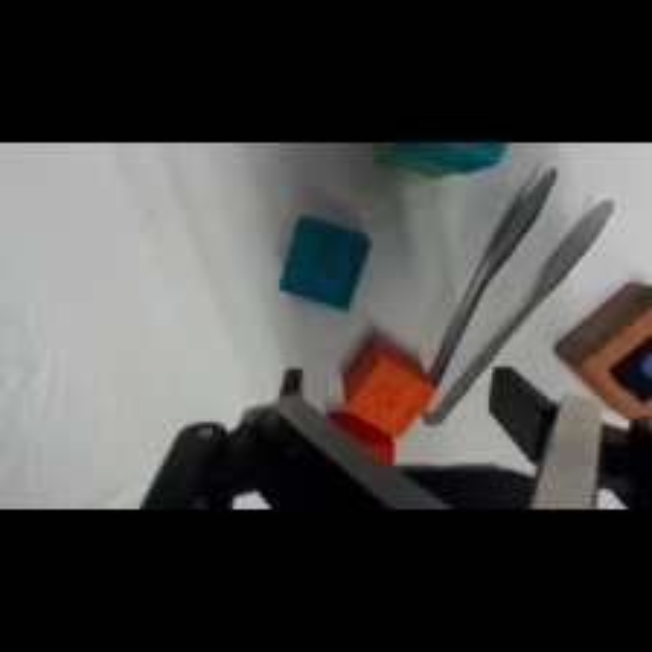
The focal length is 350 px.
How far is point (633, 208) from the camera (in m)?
0.287
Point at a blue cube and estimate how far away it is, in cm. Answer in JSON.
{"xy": [324, 263], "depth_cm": 25.8}
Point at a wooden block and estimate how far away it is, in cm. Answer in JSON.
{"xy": [618, 350], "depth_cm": 28.2}
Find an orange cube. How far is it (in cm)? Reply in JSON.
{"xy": [385, 391], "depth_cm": 28.8}
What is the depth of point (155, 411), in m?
0.352
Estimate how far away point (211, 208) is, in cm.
29.5
